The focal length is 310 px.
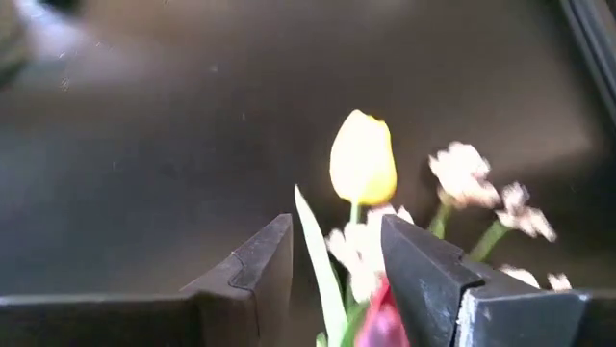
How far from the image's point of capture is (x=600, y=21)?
0.174 m

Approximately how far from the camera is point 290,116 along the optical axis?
7.72 inches

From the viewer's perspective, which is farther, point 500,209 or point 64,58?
point 64,58

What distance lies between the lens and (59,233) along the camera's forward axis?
0.658 feet

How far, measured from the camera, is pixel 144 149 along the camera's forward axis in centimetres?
20.1

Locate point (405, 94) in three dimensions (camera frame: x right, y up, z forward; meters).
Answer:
(0.057, 0.048, 0.192)

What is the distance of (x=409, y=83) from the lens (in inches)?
7.58

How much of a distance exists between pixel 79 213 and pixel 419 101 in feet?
0.749

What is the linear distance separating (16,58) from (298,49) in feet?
0.638

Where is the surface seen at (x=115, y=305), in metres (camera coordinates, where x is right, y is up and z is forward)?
(-0.022, -0.015, 0.035)

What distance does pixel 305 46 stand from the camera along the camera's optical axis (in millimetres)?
199

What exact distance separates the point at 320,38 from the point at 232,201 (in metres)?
0.118

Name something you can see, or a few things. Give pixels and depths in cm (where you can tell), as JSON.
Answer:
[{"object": "red tulip", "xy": [384, 323], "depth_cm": 15.8}, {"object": "yellow tulip", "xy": [363, 159]}]

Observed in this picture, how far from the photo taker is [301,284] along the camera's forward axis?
0.188m

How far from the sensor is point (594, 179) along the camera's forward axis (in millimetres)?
181

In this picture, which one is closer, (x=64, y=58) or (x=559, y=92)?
(x=559, y=92)

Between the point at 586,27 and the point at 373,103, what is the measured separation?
12.8 centimetres
